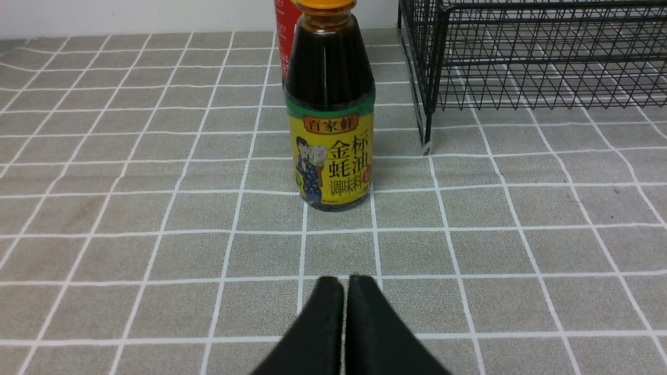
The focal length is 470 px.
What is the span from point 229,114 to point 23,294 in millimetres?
217

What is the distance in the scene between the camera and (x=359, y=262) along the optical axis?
30.0cm

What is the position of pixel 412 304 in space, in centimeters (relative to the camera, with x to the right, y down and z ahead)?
(4.5, 6.6, 27.7)

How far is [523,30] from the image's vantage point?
0.528 m

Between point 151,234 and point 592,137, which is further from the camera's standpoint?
point 592,137

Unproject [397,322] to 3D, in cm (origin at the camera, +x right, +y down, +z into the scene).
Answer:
(1.2, 2.5, 9.1)

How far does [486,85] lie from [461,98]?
0.122 feet

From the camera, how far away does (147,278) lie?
0.293 metres

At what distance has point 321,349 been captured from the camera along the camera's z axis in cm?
8.1

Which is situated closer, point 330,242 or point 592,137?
point 330,242

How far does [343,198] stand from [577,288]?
156 mm

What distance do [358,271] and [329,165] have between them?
7.1 cm

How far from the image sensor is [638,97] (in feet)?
1.446

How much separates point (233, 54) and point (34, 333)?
13.50 inches

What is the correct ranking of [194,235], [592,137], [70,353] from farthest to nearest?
[592,137], [194,235], [70,353]

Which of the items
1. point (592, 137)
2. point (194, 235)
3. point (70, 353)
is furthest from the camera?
point (592, 137)

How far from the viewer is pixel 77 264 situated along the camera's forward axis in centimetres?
30.2

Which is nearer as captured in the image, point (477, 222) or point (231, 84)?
point (477, 222)

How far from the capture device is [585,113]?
16.65 inches

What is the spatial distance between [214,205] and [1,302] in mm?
138

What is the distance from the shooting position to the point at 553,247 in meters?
0.309

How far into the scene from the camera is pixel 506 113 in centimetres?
42.4

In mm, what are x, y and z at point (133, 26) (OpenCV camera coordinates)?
(-235, -194, 551)
